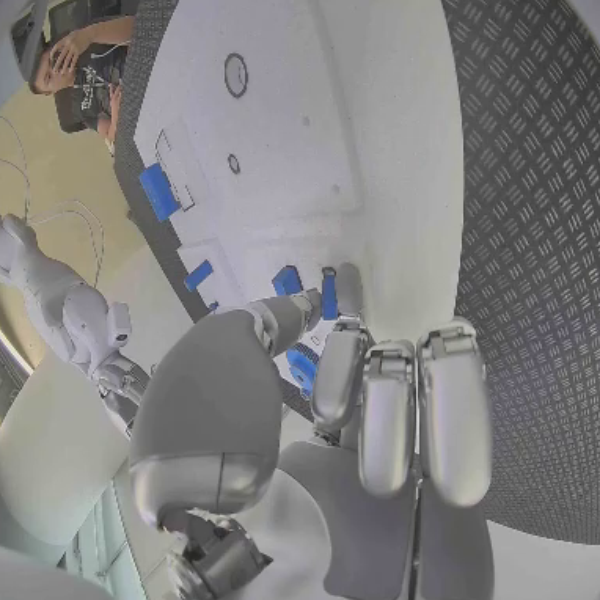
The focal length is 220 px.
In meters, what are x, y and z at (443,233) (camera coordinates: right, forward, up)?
(0.066, 0.085, 0.026)

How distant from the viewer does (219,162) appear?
0.500 feet

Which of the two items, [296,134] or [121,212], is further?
[121,212]

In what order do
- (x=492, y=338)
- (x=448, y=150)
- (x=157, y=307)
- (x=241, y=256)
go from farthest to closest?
1. (x=157, y=307)
2. (x=241, y=256)
3. (x=492, y=338)
4. (x=448, y=150)

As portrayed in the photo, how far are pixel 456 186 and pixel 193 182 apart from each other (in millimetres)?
201

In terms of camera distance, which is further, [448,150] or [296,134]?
[296,134]

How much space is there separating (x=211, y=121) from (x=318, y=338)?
0.17 meters

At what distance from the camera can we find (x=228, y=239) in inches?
8.44

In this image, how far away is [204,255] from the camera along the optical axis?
0.25 meters

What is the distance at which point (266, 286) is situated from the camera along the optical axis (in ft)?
0.69

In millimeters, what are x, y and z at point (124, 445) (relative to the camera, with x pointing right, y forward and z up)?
(-1211, 1032, -764)

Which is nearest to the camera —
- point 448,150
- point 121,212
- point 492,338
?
point 448,150

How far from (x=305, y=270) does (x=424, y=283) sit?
0.269 ft

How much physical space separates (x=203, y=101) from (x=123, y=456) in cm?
173.7

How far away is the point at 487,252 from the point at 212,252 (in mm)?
248

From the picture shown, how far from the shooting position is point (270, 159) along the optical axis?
117mm

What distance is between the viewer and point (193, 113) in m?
0.14

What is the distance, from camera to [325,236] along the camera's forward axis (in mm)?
130

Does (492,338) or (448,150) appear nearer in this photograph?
(448,150)

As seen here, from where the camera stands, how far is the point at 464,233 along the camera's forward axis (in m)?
0.08

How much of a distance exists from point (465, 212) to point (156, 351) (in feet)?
5.49

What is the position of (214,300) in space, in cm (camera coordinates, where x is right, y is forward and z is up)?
(-13.4, 32.0, 0.0)

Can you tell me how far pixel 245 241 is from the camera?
0.19m
